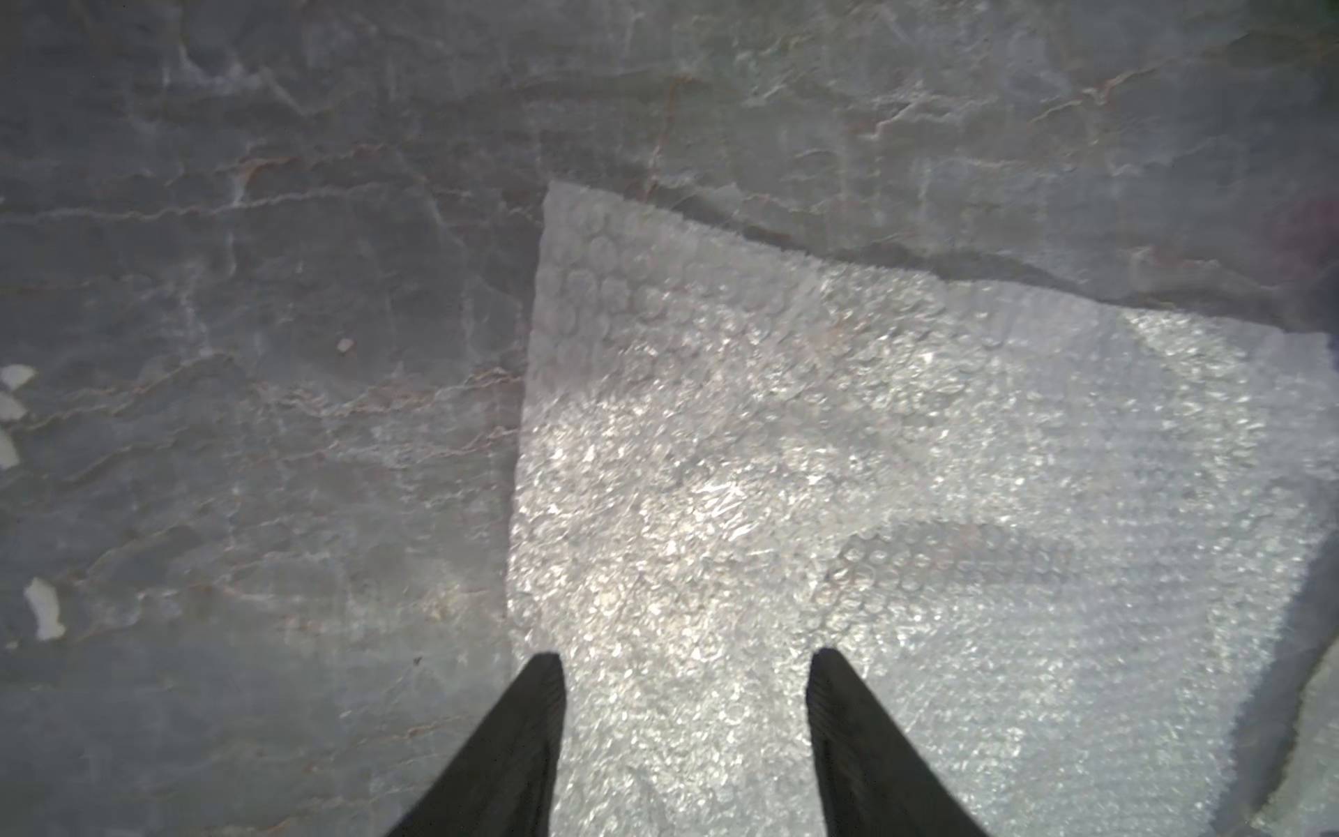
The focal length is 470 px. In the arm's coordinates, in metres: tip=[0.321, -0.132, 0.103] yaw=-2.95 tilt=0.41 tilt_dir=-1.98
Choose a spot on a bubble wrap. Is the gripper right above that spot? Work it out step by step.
Bubble wrap: at (987, 483)
Where the gripper would land: (621, 522)
Offset right in the picture ≈ 0.164 m
Offset up in the picture ≈ 0.004 m
Picture right, in the arm's axes = (cos(yaw), sin(yaw)) = (cos(-2.95), sin(-2.95)) = (-0.982, -0.190)
Picture up, in the arm's axes = (-sin(yaw), cos(yaw)) = (0.190, -0.982)
Move = offset right × picture right + offset up × picture up = 0.164 × (-0.982, -0.190) + 0.004 × (0.190, -0.982) = (-0.160, -0.035) m
Target = tip + move = (0.321, -0.132) + (-0.160, -0.035) = (0.161, -0.167) m
Distance to move = √((-0.160)² + (-0.035)²) = 0.164 m
Lined up (within 0.02 m)? 0.164 ≥ 0.02, so no
